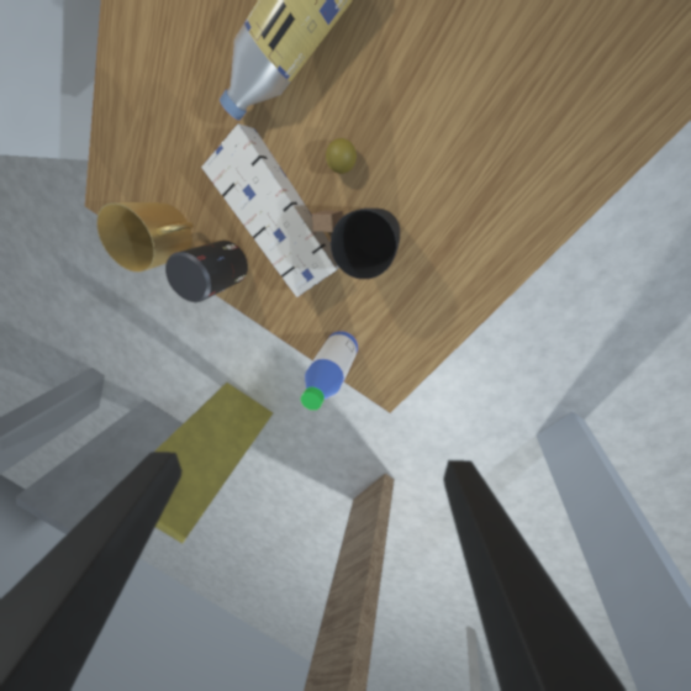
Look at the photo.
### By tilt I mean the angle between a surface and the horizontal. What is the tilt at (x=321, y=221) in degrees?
1

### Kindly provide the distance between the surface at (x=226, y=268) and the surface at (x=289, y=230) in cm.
11.6

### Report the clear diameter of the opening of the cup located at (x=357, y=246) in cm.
7.7

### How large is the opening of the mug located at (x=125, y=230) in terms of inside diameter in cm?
9.6

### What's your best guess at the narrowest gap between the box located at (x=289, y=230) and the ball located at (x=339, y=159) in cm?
6.4

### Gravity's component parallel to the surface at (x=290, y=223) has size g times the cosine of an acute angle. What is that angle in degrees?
90

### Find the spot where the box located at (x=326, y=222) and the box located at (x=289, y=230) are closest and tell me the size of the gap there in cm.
0.7

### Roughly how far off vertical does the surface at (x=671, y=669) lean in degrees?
0

